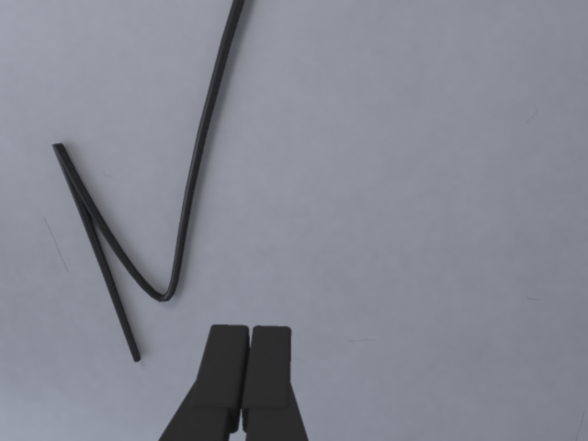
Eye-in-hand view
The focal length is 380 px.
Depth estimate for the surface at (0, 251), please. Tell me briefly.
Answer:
Estimated at 22.7 cm.
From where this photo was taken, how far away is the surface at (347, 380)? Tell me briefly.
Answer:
The depth is 26.4 cm.
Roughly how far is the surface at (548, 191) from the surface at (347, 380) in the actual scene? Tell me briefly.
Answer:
~17.0 cm
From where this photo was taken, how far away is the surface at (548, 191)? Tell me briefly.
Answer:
Somewhere near 20.1 cm.
